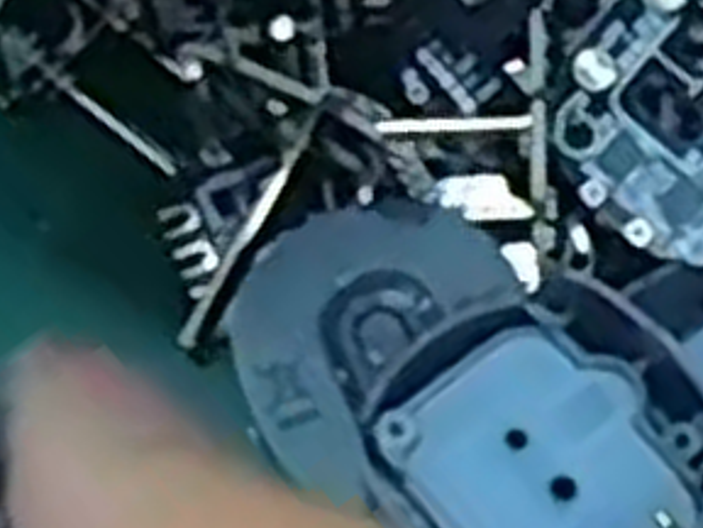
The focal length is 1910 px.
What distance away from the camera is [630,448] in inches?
5.62

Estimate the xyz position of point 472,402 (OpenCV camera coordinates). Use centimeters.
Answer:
(0.9, 1.1, 14.6)

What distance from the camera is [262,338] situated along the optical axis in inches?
6.16

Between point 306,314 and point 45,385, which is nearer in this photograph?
point 45,385

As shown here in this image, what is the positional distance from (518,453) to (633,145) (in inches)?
1.05

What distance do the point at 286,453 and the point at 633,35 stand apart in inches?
1.71

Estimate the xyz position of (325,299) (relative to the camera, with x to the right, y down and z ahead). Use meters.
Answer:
(-0.002, 0.003, 0.158)

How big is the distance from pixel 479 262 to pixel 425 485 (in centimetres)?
2.4

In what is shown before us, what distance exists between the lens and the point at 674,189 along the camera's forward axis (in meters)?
0.15

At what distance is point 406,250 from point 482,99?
0.067 feet

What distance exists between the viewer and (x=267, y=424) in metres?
0.15

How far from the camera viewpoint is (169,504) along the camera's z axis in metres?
0.09

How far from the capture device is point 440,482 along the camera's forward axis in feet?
0.47

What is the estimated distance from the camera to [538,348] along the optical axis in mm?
148

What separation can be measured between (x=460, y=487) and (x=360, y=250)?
0.03 metres

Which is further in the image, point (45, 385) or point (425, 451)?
point (425, 451)

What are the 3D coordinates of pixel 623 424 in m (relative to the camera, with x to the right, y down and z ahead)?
(0.021, 0.012, 0.144)

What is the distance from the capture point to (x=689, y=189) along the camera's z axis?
0.15 meters

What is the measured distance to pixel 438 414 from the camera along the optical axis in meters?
0.15

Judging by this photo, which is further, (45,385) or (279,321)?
(279,321)
